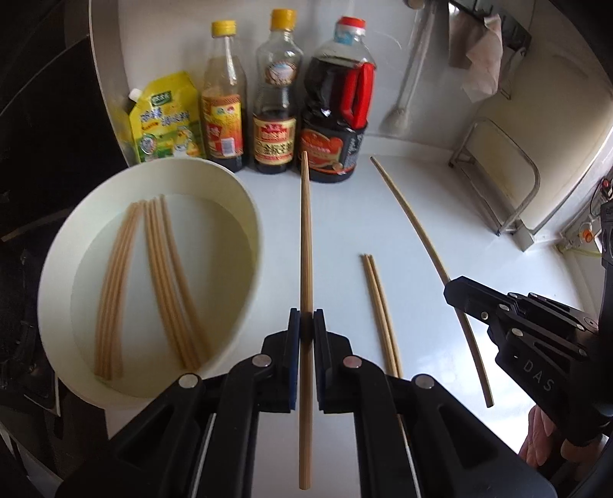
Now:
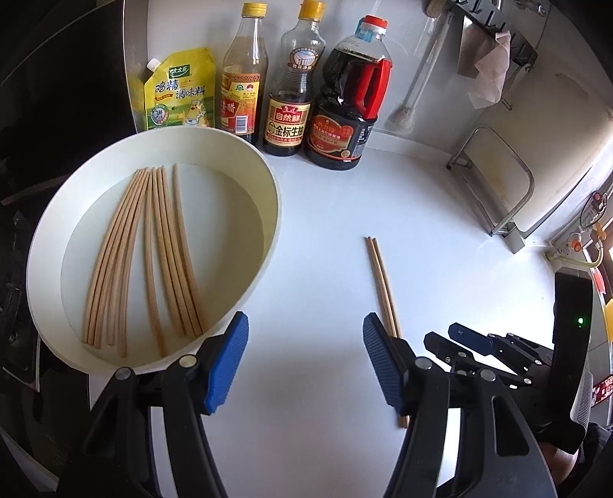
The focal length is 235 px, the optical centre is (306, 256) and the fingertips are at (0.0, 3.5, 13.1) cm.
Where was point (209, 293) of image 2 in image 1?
[207, 320]
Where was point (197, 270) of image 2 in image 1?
[193, 299]
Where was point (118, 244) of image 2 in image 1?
[120, 276]
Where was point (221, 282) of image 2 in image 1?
[216, 310]
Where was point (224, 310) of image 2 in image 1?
[220, 339]
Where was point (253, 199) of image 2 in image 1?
[240, 224]
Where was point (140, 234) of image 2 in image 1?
[139, 266]
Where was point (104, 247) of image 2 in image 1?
[107, 280]
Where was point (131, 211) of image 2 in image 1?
[130, 243]
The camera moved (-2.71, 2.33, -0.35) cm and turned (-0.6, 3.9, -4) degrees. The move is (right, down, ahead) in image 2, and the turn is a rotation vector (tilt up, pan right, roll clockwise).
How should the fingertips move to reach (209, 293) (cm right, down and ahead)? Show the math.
Match in image 1: (207, 320)
Lens distortion: too large to triangulate
Estimated depth ≈ 20.0 cm
Right of the camera ≈ -8.8 cm
Down from the camera ≈ 3.4 cm
Offset = (right, down, depth) − fingertips = (-8.8, 3.4, 20.0) − (0.0, 3.5, 13.1) = (-8.8, -0.1, 6.9) cm
Between the fingers? no
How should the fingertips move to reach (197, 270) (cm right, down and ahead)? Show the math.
Match in image 1: (193, 299)
Lens distortion: too large to triangulate
Estimated depth ≈ 20.9 cm
Right of the camera ≈ -10.4 cm
Down from the camera ≈ 1.3 cm
Offset = (right, down, depth) − fingertips = (-10.4, 1.3, 20.9) − (0.0, 3.5, 13.1) = (-10.4, -2.2, 7.8) cm
Between the fingers? no
